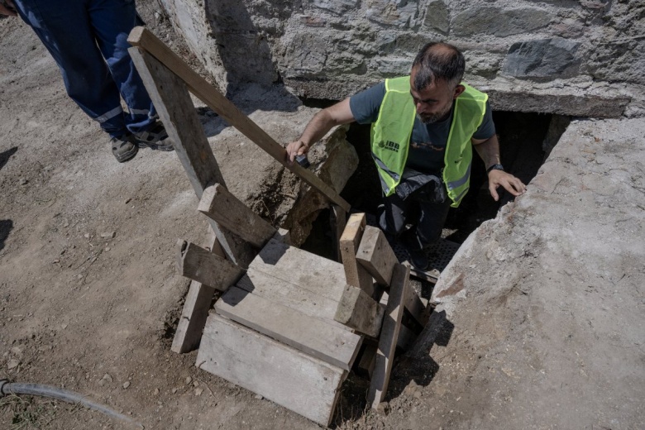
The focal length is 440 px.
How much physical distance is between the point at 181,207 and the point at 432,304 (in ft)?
6.12

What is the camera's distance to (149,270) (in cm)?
283

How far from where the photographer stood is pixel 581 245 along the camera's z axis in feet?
7.70

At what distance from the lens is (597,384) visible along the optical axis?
6.30ft

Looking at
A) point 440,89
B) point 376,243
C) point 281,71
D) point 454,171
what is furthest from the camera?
point 281,71

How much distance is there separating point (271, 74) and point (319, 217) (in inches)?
55.5

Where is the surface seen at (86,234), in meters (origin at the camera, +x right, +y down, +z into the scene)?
(-1.70, 0.14, 3.16)

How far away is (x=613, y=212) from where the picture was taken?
2457mm

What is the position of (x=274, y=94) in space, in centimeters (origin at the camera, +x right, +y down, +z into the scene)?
(-41, -103, 376)

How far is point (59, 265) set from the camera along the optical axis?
2.99 m

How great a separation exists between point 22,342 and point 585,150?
3.71 m

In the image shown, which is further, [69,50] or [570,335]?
[69,50]

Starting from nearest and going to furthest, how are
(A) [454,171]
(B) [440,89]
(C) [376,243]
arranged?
(C) [376,243], (B) [440,89], (A) [454,171]

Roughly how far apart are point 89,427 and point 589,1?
3.67 meters

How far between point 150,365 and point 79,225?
4.58ft

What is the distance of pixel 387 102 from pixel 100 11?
2.18m

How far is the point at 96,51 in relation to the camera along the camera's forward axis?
3.30 m

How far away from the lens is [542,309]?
2162 millimetres

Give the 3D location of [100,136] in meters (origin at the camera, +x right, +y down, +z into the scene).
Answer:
(-2.02, -0.72, 3.98)

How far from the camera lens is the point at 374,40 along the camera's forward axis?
125 inches

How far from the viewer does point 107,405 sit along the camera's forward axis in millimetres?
2297

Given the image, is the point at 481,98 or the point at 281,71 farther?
the point at 281,71

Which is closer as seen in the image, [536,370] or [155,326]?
[536,370]
